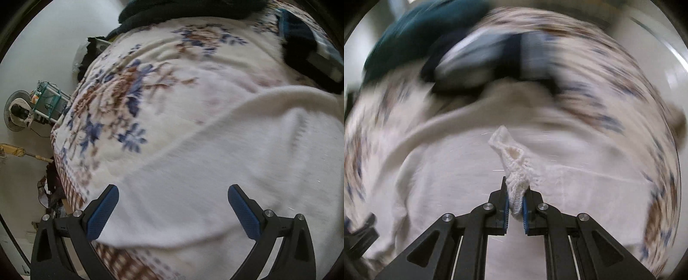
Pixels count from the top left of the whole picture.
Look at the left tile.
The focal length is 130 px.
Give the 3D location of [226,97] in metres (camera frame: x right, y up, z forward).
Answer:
(0.089, 0.079, 0.186)

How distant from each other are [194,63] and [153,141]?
0.180 meters

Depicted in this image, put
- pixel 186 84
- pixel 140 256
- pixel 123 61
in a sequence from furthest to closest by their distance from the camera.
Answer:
pixel 123 61 > pixel 186 84 > pixel 140 256

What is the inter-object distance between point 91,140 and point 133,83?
169 mm

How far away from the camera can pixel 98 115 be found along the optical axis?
0.294 m

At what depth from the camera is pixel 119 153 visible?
23.1 cm

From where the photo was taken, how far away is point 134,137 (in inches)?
9.01

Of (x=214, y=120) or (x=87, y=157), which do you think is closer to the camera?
(x=214, y=120)

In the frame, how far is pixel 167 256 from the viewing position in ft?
0.465

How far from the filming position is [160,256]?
14.5 cm

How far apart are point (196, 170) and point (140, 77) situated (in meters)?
0.243

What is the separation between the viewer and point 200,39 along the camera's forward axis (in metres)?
0.240

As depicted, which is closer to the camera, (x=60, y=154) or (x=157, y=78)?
(x=157, y=78)

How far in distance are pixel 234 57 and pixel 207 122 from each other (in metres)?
0.161

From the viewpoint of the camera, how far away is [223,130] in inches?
6.91

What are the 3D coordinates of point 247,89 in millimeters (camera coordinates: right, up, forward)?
(126, 93, 176)

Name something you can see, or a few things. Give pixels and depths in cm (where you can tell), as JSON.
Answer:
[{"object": "floral blanket", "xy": [128, 90], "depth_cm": 27.3}, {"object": "fan", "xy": [19, 112]}, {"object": "white knit garment", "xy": [225, 161]}, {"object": "small teal rack", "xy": [49, 99]}]

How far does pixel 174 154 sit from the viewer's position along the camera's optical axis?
19.1 centimetres
